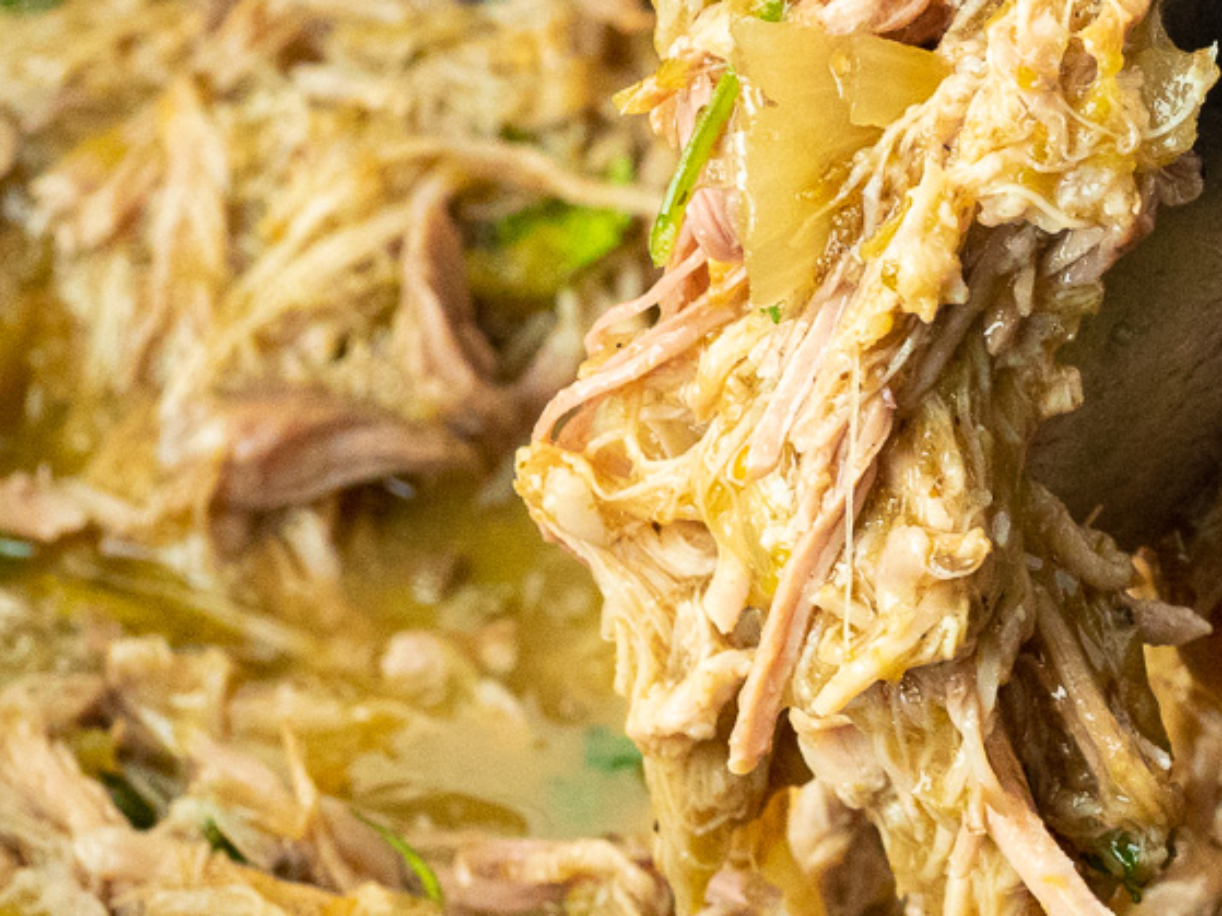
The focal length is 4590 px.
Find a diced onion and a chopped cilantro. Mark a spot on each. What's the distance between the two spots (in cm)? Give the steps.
Diced onion: at (812, 138), depth ≈ 42.4 cm
Chopped cilantro: at (691, 169), depth ≈ 44.3 cm
Offset across the image ≈ 1.3 cm
Depth offset = 44.3 − 42.4 = 1.9 cm
Straight-line distance = √(offset across the image² + depth offset²) = √(1.3² + 1.9²) = 2.3 cm
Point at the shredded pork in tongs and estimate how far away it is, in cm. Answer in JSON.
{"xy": [938, 300], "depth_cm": 41.8}
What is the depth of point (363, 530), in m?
0.607
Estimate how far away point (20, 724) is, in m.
0.554
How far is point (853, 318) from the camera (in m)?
0.421
